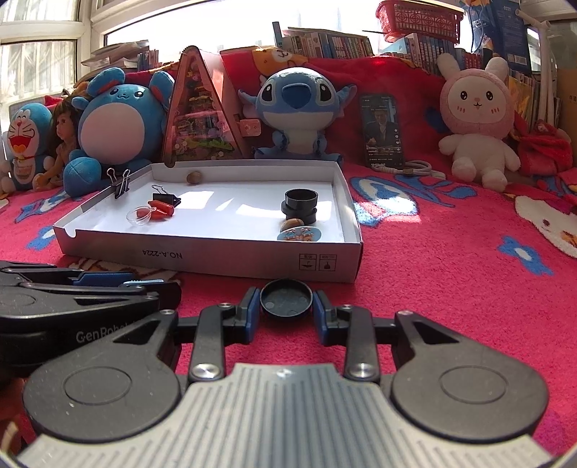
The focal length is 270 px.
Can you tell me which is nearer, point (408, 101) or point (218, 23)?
point (408, 101)

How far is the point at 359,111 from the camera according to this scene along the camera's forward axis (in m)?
0.49

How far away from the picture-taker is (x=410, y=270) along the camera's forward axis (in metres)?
0.20

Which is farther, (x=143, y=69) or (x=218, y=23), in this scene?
(x=218, y=23)

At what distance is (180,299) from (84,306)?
0.314 feet

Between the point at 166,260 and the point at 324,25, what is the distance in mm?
790

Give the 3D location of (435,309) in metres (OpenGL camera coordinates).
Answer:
(0.103, -0.055, -0.159)

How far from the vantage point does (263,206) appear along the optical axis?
12.34 inches

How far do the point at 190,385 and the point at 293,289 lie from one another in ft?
0.38

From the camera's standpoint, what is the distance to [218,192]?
35.6 cm

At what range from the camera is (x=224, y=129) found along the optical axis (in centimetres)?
45.3

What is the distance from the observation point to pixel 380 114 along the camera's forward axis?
19.03 inches

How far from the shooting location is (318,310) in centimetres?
11.6

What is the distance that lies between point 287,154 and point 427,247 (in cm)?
30.2

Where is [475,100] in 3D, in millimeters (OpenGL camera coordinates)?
(355, 239, -365)

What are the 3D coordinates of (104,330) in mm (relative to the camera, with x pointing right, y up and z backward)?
(-64, -36, -75)

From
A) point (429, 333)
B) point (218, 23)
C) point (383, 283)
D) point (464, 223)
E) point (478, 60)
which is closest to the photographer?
point (429, 333)

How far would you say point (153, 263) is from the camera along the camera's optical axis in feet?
0.67

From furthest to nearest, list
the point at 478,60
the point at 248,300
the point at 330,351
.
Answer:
the point at 478,60, the point at 330,351, the point at 248,300

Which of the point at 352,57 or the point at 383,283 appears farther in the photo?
the point at 352,57

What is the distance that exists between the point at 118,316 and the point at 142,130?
1.562 ft

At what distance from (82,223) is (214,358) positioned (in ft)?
0.94

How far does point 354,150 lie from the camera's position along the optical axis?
505mm
